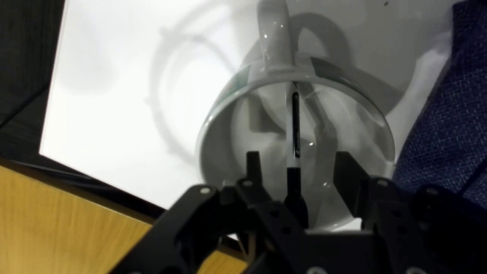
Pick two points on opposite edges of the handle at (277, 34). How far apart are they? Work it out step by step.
True size ~ 1.7 cm
Endpoints: (259, 36), (289, 33)
Size in pixels = sqrt((289 - 259)**2 + (36 - 33)**2) = 30 px
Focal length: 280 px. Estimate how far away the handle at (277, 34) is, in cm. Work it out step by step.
Depth = focal length * true size / size in pixels = 280 * 1.7 / 30 = 15.9 cm
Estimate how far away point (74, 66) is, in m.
0.237
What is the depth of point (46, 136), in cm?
27.5
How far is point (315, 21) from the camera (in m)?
0.211
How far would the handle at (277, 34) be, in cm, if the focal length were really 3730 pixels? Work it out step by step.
Depth = focal length * true size / size in pixels = 3730 * 1.7 / 30 = 211.4 cm
